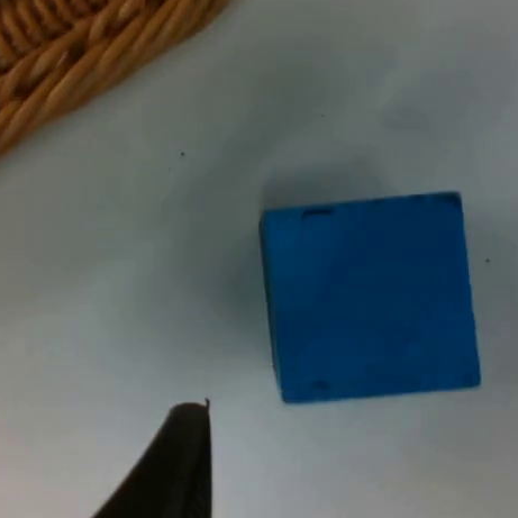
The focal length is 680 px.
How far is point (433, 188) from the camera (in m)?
0.221
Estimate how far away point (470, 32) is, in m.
0.223
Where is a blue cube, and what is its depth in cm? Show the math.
Position in the image: (371, 318)
Endpoints: (268, 308), (470, 288)
Apparent span = √((470 - 268)² + (308 - 288)²) = 203 px
Physical span ≈ 5.0 cm
Distance from the camera = focal length · physical span / apparent span = 680 · 5.0 / 203 = 16.7 cm
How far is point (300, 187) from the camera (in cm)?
22.1
